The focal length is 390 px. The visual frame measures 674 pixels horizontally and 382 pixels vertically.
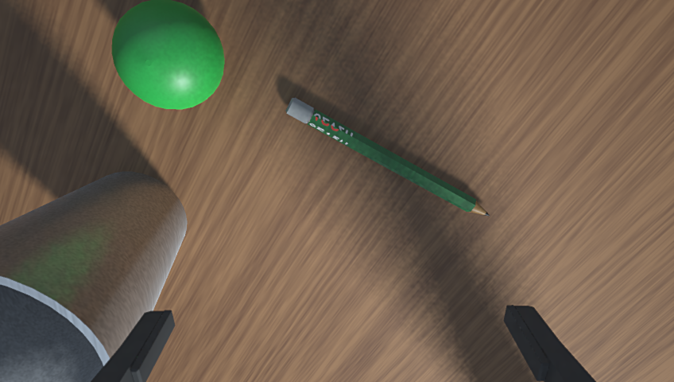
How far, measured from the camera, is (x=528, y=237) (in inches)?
8.82

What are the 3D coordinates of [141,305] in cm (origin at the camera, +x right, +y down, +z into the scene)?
(-7.5, 4.4, 15.0)

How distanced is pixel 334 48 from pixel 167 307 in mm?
185

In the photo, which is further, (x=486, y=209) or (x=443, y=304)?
(x=443, y=304)

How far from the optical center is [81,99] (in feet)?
0.62

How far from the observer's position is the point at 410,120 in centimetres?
19.5

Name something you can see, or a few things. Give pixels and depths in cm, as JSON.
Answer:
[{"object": "pencil", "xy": [382, 156], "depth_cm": 19.5}, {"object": "ball", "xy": [168, 54], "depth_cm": 14.3}, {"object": "cup", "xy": [83, 275], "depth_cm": 12.8}]

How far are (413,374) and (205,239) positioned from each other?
6.60 inches

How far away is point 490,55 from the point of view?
183 mm

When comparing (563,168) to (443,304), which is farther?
(443,304)

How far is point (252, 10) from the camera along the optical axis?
0.17m

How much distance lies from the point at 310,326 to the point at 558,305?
157mm

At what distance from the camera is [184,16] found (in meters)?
0.15

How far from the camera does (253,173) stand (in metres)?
0.21

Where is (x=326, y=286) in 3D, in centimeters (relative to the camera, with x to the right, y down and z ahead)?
(-0.7, 5.8, 23.8)

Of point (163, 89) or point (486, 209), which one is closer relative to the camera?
point (163, 89)

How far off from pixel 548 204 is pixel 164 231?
7.90 inches

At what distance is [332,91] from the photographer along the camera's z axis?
18.9 centimetres
